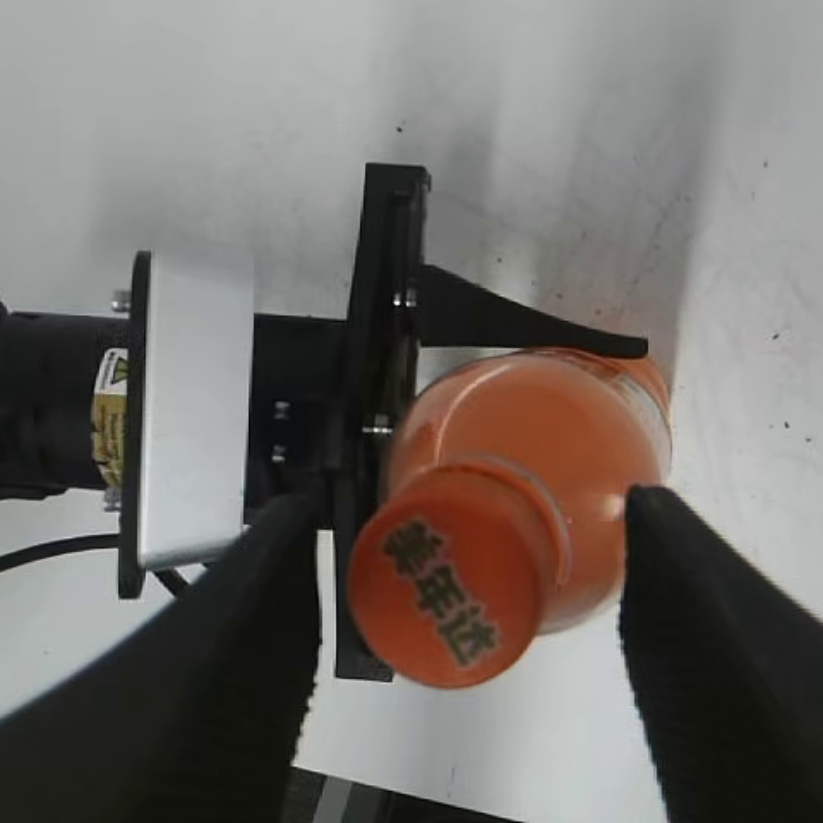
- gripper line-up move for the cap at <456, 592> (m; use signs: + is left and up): 0.002, -0.001
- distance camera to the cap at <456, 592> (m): 0.115
